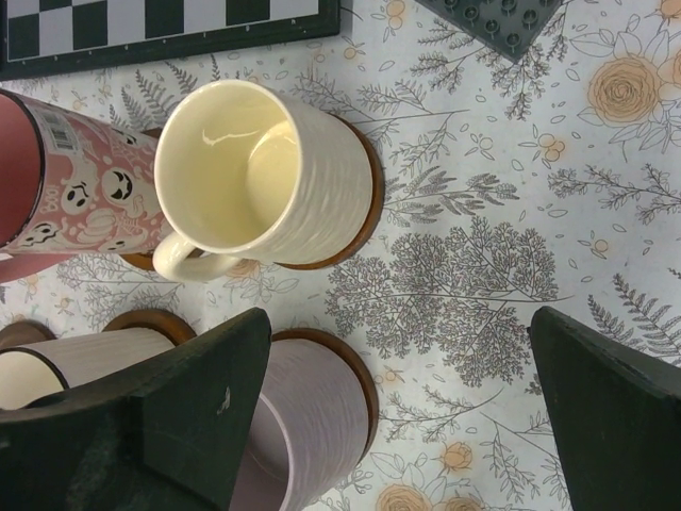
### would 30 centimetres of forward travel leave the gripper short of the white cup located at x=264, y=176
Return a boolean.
False

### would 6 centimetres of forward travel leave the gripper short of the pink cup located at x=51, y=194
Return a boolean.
True

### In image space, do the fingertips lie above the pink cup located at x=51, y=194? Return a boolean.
False

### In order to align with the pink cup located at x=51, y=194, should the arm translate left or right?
Left

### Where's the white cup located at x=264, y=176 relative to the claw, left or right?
Left

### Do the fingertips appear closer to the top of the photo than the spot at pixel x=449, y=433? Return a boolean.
True

